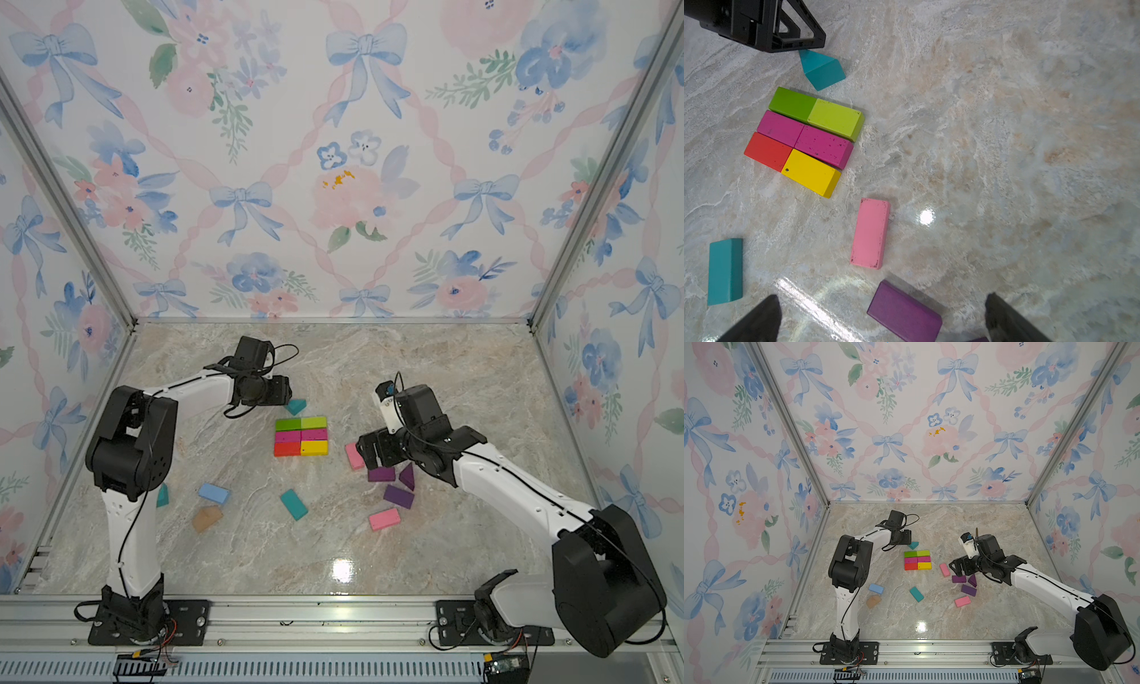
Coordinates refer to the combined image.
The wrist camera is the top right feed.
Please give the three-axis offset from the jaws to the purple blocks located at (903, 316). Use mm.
Right: 14 mm, then down: 85 mm, then forward: 51 mm.
